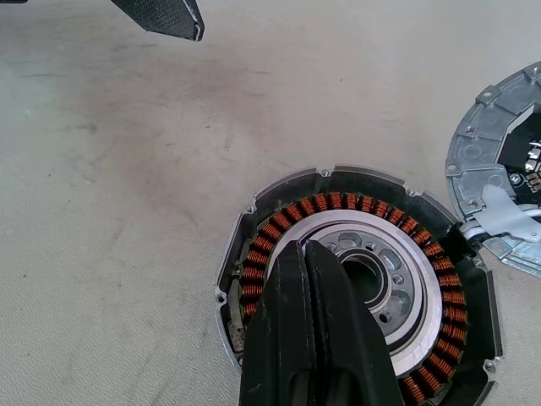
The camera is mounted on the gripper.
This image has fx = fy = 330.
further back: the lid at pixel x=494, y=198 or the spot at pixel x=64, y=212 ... The spot at pixel x=64, y=212
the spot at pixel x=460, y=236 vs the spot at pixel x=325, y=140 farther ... The spot at pixel x=325, y=140
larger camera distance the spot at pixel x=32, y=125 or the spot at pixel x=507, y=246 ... The spot at pixel x=32, y=125
